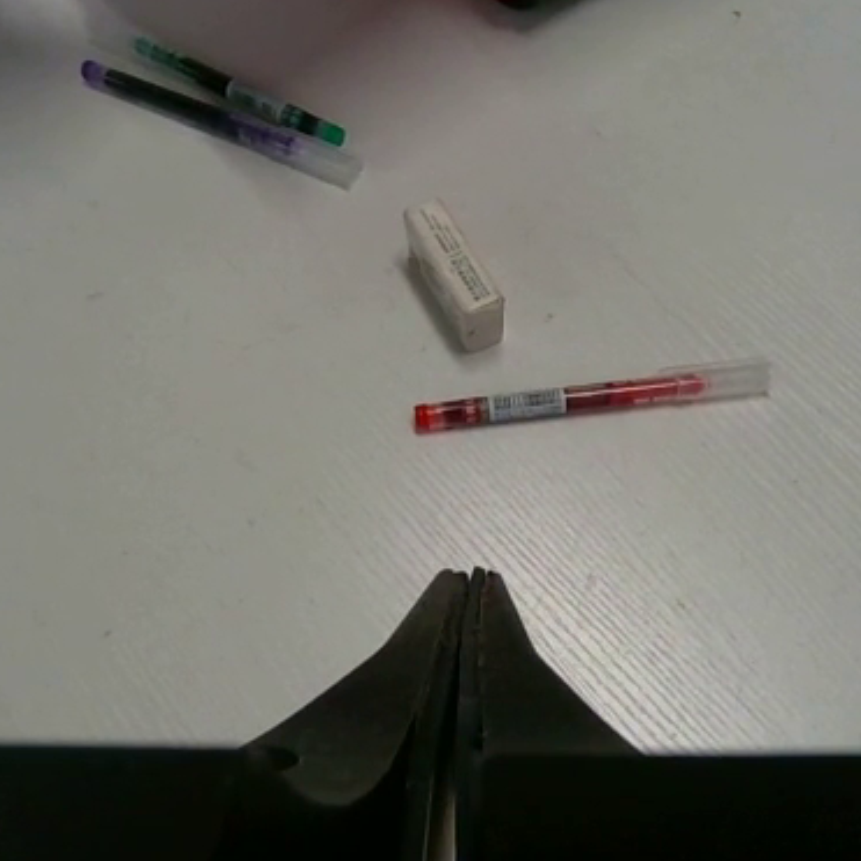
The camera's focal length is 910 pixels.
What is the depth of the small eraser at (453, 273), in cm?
35.2
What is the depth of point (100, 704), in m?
0.31
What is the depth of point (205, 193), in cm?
39.4
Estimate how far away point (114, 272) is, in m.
0.38
